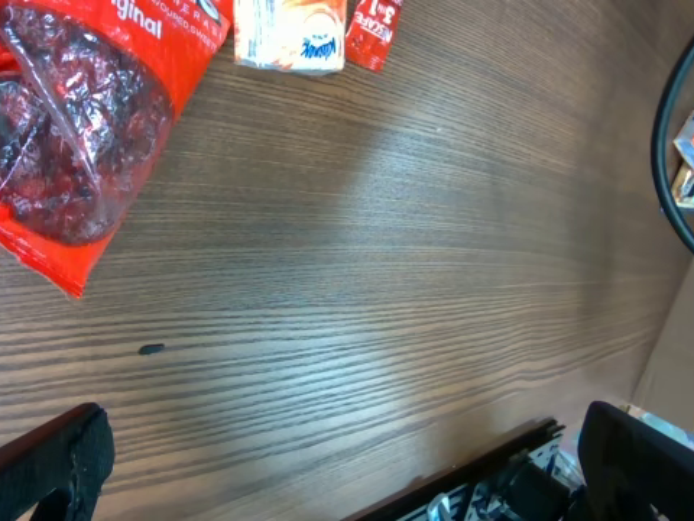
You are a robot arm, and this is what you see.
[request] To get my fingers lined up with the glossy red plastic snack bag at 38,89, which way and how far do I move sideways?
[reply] It's 9.0 cm to the left.
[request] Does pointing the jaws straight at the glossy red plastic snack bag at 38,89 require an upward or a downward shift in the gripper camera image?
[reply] Shift up, then it points at the glossy red plastic snack bag at 38,89.
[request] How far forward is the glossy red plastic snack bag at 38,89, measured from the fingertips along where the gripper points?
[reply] Roughly 7.5 cm.
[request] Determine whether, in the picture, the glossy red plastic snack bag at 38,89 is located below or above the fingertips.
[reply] In the picture, the glossy red plastic snack bag at 38,89 is above the fingertips.
